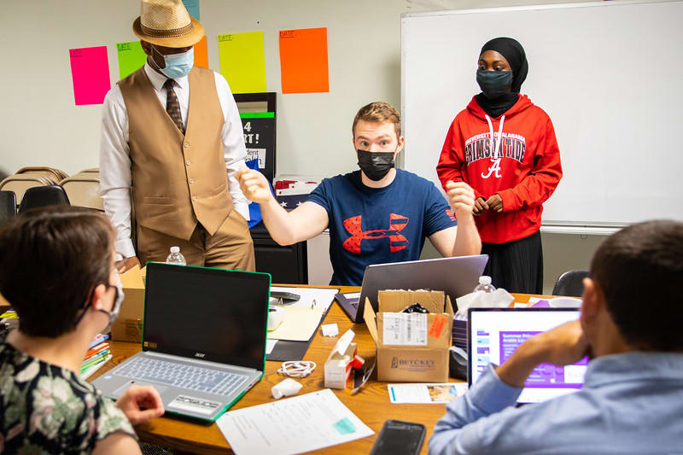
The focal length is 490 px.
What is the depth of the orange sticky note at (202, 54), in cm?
322.3
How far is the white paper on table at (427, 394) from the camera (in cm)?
112.4
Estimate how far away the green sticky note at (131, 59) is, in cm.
336.3
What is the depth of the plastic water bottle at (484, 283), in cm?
143.8
